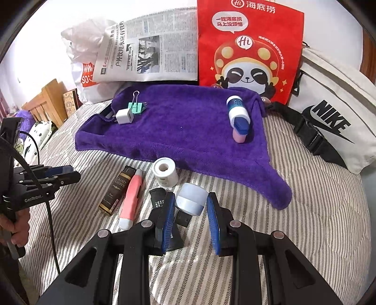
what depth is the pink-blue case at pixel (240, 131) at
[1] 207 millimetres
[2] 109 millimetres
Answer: 1
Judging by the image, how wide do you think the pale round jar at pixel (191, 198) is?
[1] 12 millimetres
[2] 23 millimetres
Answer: 2
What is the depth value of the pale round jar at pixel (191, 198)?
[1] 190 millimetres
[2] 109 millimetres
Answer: 2
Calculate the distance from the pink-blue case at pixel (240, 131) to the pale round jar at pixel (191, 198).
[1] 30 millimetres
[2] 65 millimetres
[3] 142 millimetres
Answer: 3
